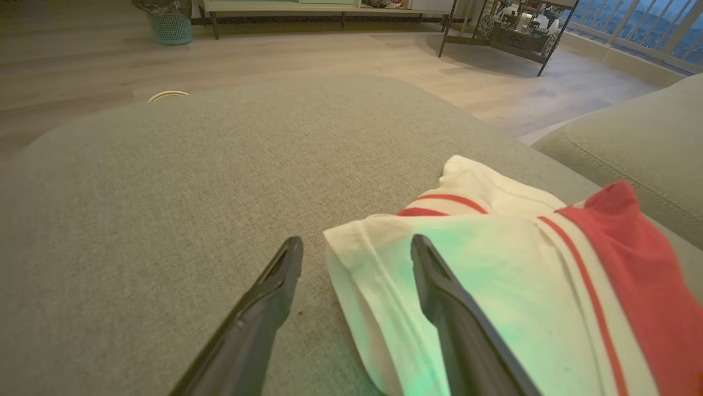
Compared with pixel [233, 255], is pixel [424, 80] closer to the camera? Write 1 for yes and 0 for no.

0

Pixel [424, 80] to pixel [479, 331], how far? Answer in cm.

169.8 centimetres

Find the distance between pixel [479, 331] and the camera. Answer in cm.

6.6 centimetres

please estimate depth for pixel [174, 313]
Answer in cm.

13.0 centimetres

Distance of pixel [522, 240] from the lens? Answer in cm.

12.6 centimetres

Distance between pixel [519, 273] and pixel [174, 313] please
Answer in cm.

16.2 centimetres

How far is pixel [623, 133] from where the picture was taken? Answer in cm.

40.9 centimetres

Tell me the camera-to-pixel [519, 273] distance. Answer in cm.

11.8 centimetres

